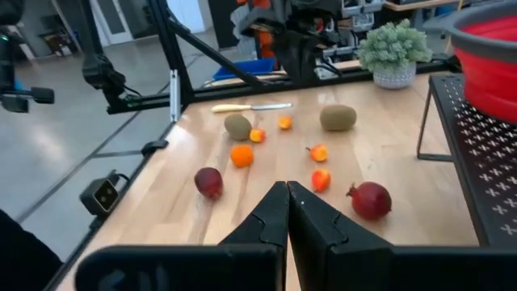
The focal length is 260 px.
| the brownish-green oval fruit near (338, 115) width across | 7.0 cm |
| lens-to-brownish-green oval fruit near (338, 115) distance | 50.8 cm |
| the black perforated plate range from camera | 23.0 cm |
